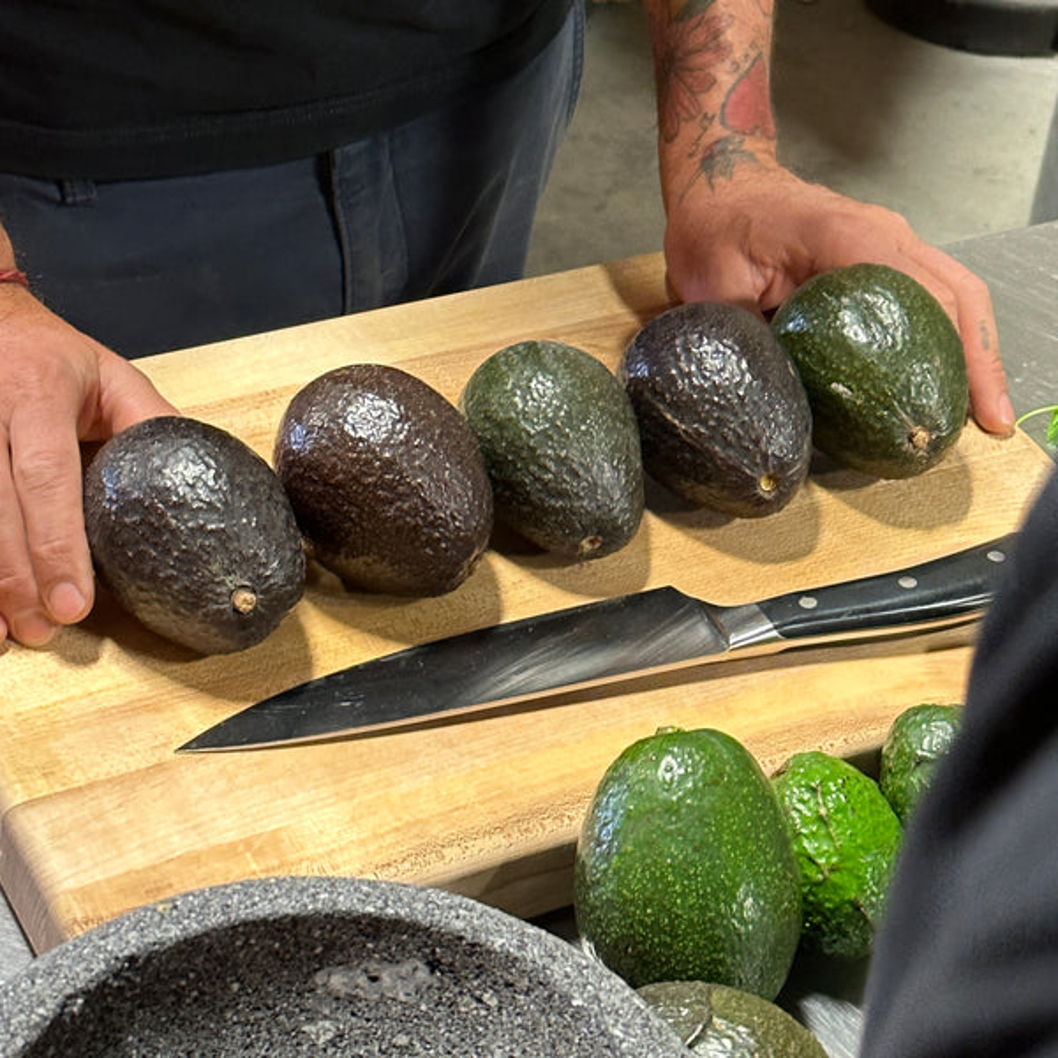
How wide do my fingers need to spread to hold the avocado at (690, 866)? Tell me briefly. Side to side, the width of the avocado at (690, 866) is about 0.071 metres.
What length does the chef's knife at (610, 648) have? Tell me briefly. The overall length of the chef's knife at (610, 648) works out to 0.322 metres.
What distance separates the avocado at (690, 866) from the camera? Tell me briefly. The distance from the camera to the avocado at (690, 866) is 0.740 metres.
